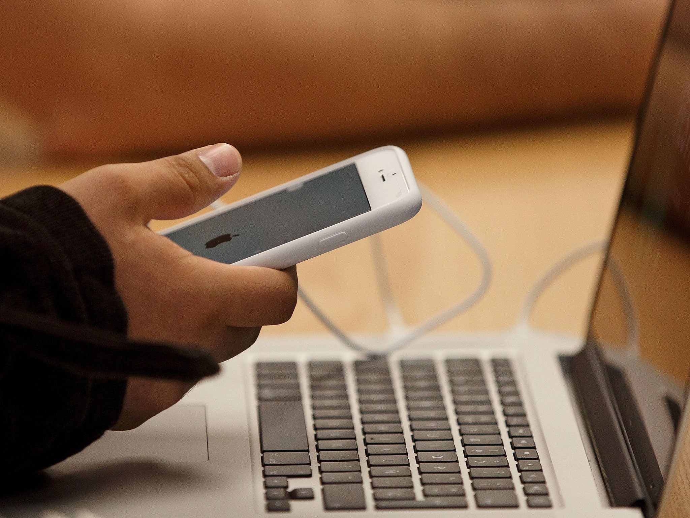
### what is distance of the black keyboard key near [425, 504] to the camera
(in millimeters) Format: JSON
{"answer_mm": 410}

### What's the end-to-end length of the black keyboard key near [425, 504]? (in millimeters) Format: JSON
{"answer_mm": 33}

